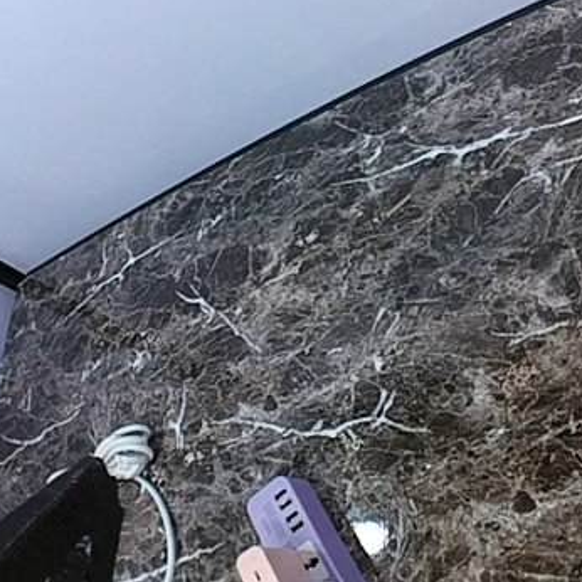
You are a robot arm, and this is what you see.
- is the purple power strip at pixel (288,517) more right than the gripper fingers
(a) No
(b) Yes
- a
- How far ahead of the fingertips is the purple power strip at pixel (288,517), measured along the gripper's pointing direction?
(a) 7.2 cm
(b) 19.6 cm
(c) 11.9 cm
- b
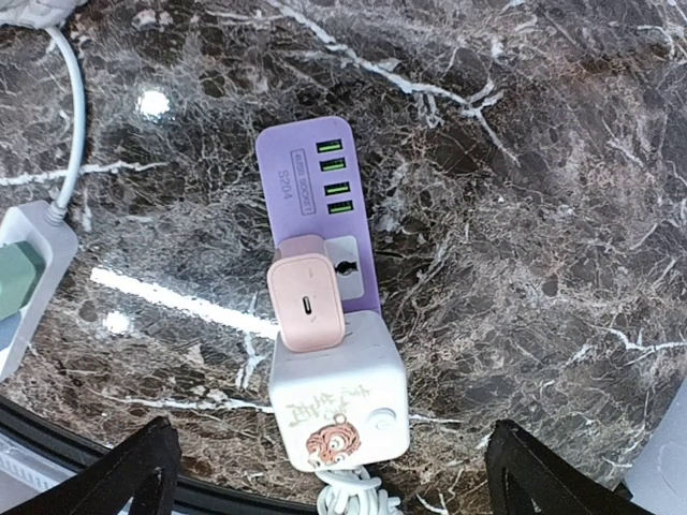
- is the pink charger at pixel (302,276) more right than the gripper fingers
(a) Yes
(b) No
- b
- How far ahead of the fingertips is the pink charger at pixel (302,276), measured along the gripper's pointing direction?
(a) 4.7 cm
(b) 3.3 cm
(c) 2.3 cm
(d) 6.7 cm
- d
